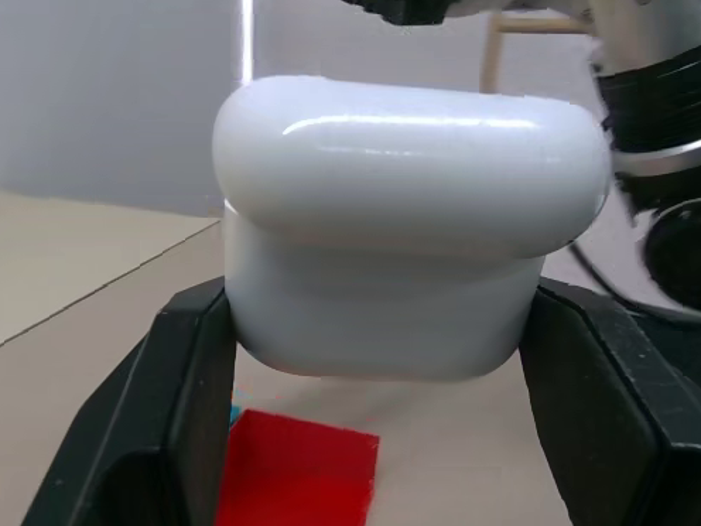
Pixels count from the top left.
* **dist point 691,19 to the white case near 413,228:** 252 millimeters
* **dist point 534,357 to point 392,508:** 202 millimeters
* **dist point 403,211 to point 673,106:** 253 millimeters
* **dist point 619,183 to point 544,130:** 266 millimeters
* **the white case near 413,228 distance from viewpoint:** 72 millimeters
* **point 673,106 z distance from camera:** 267 millimeters
